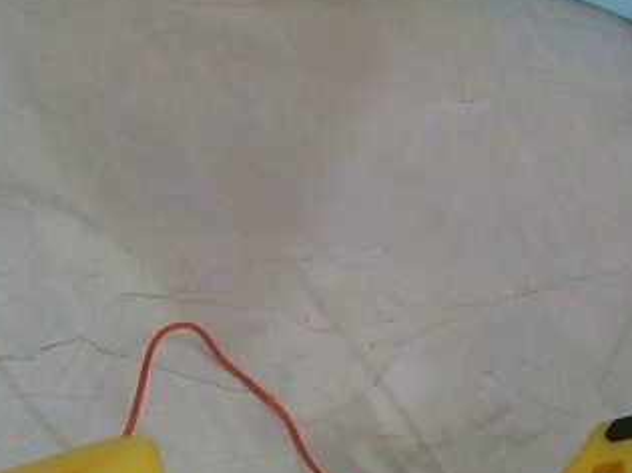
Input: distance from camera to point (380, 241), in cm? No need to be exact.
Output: 27 cm.
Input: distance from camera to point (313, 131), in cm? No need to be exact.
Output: 27 cm.
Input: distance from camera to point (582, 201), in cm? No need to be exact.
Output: 33 cm.
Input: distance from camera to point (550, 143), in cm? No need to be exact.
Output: 33 cm.
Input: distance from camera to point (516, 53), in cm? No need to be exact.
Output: 33 cm.
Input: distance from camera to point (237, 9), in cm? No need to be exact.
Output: 27 cm.
